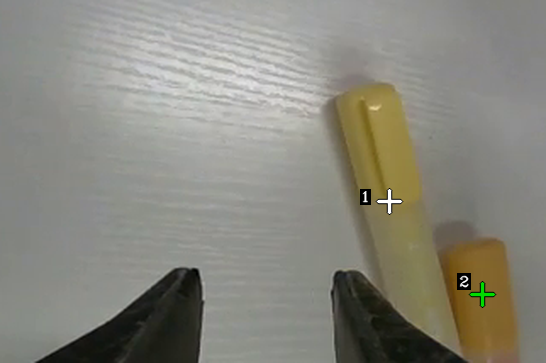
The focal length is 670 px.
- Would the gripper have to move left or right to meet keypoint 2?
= right
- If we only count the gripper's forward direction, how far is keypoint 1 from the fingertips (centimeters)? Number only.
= 7.1
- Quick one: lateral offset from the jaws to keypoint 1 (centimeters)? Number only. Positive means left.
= -4.1
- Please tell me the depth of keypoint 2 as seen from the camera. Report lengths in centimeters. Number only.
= 25.0
